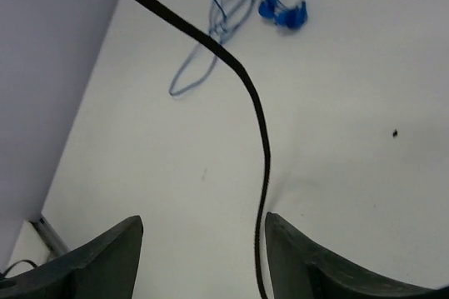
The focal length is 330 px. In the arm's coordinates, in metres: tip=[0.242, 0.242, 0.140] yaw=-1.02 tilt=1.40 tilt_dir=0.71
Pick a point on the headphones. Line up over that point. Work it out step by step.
Headphones: at (291, 18)
Spot straight below the gripper: (328, 261)
Gap right in the picture ≈ 0.017 m, after correcting for the viewing angle (in raw pixels, the point is left of the landing spot)
Gap up in the picture ≈ 0.207 m
Picture right, in the arm's axes = (cos(yaw), sin(yaw)) = (cos(-1.02), sin(-1.02)) = (0.523, -0.852)
Picture up, in the arm's axes = (-sin(yaw), cos(yaw)) = (0.852, 0.523)
Move = gap right × picture right + gap up × picture up = 0.017 × (0.523, -0.852) + 0.207 × (0.852, 0.523) = (0.185, 0.094) m
Goal = tip + move = (0.242, 0.242) + (0.185, 0.094) = (0.427, 0.336) m
Distance to move = √(0.185² + 0.094²) = 0.208 m
Already lined up (within 0.02 m)? 0.208 ≥ 0.02, so no
